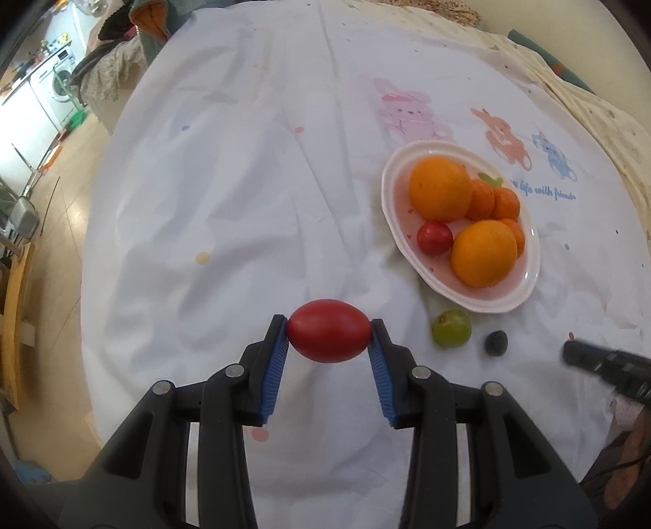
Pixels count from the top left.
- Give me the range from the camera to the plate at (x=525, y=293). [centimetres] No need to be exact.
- 18cm
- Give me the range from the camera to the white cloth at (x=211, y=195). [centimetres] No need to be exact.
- 19cm
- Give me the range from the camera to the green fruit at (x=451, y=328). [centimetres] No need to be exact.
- 17cm
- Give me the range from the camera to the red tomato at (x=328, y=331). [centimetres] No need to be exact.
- 10cm
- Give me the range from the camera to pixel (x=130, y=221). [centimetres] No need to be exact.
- 17cm
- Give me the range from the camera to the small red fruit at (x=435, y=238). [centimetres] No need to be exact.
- 20cm
